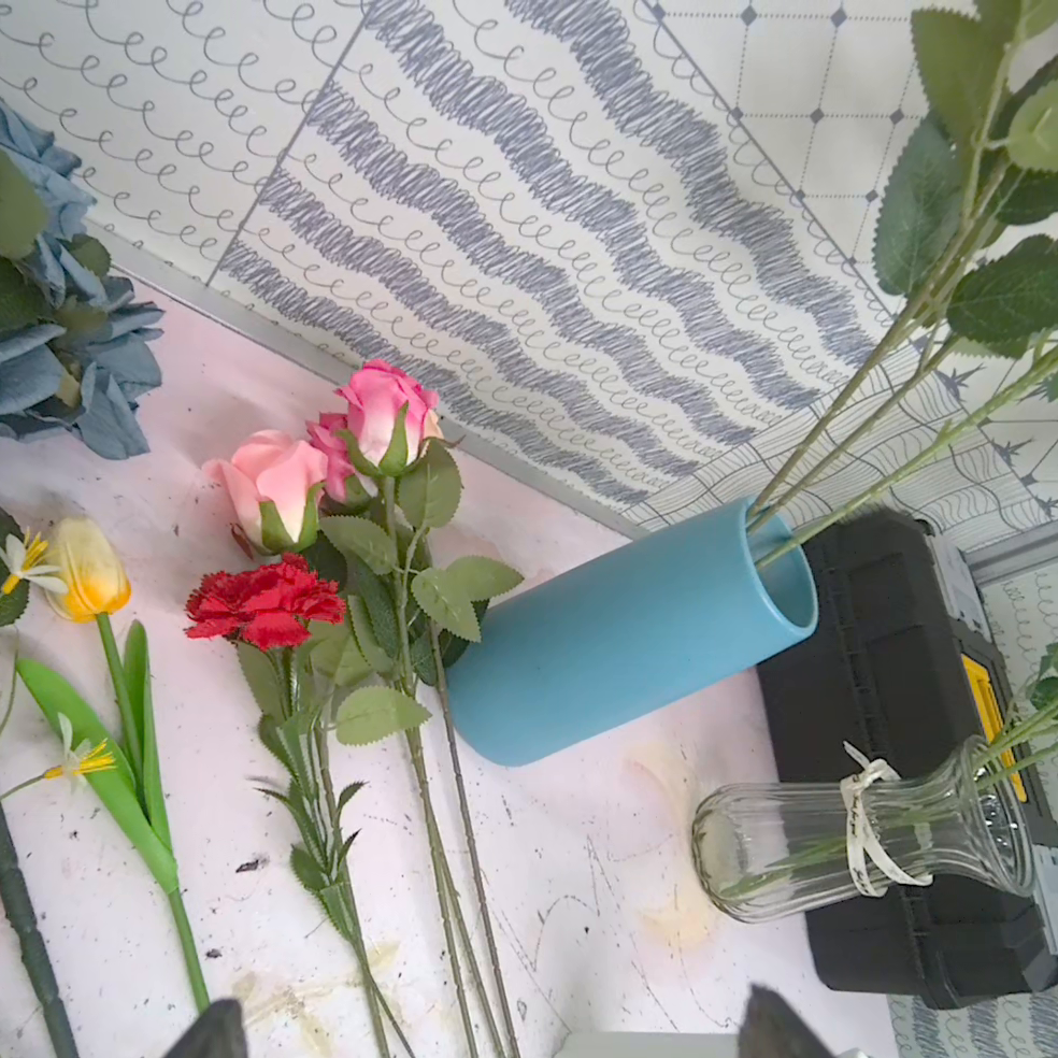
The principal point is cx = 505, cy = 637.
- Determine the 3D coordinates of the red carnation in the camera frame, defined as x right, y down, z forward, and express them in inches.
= (-4.2, -0.4, 13.2)
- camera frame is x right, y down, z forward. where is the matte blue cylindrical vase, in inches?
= (3.3, -0.2, 14.0)
